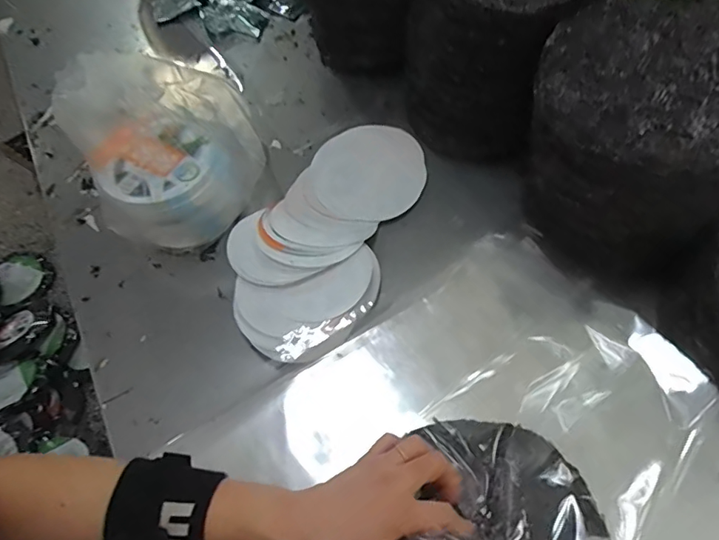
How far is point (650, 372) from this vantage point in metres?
0.453

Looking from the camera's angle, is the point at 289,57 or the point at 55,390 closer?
the point at 289,57

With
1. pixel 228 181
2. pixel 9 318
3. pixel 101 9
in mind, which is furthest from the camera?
pixel 9 318

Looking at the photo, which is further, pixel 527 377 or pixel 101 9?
pixel 101 9

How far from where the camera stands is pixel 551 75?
0.454 m

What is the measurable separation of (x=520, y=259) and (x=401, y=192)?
0.549ft

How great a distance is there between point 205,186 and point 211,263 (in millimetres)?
99

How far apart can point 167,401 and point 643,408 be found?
463mm

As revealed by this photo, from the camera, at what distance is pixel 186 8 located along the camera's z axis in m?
0.874

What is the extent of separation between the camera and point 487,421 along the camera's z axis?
18.08 inches

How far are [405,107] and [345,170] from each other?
141 mm

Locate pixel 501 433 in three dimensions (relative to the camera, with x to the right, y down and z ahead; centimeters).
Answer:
(12.8, 14.8, 45.3)

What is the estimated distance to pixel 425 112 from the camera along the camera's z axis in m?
0.665

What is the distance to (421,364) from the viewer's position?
50.0cm

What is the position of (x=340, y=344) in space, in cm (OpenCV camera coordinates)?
(-1.9, 7.6, 51.7)

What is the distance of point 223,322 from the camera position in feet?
1.857

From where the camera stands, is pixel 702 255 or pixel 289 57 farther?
pixel 289 57

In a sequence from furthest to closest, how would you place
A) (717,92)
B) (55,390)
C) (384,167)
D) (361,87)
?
(55,390) > (361,87) > (384,167) > (717,92)

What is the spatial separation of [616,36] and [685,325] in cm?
28.0

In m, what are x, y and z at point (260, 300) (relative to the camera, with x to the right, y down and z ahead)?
(-0.105, 0.032, 0.544)

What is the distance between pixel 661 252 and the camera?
0.502m

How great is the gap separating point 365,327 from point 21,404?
3.535 ft

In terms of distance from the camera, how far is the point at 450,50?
1.856 feet
